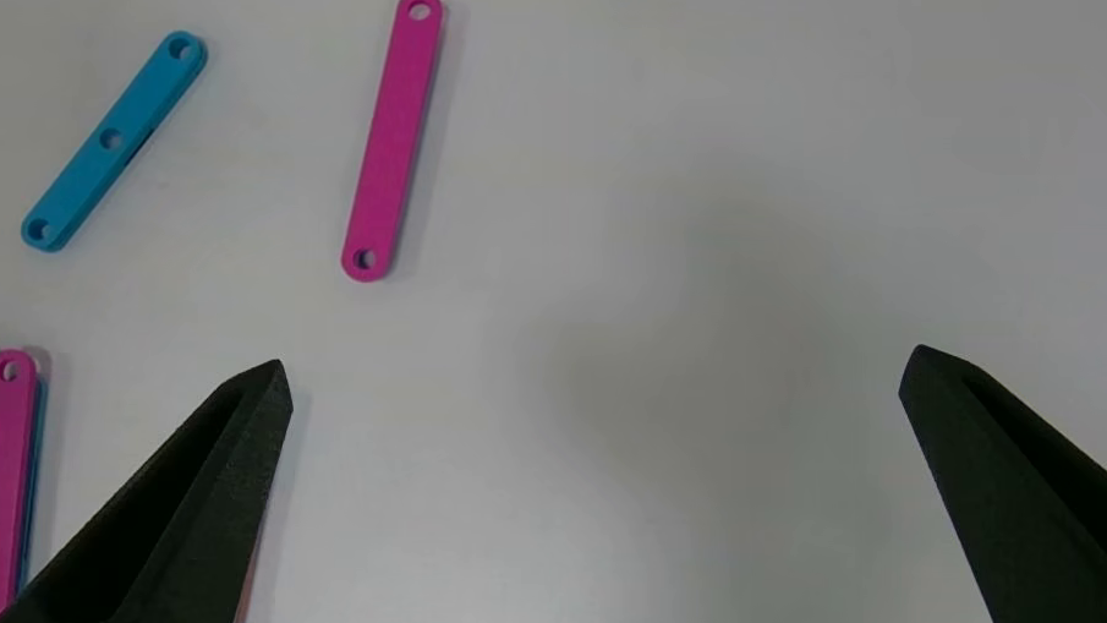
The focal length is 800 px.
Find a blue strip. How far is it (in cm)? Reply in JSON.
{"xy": [173, 66], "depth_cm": 35.0}
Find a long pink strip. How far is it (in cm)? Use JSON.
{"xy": [10, 381], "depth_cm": 34.1}
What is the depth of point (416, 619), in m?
0.324
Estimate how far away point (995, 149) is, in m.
0.335
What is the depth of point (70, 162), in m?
0.347
